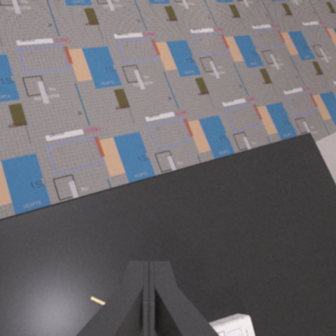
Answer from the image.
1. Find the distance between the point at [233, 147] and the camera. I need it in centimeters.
135.6 cm.
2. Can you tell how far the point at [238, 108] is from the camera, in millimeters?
1439 mm.
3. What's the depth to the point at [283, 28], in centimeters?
175.6 cm.
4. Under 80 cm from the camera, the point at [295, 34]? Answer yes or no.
No.
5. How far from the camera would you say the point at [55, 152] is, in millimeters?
1047 mm.
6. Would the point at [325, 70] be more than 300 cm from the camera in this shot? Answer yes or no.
No.
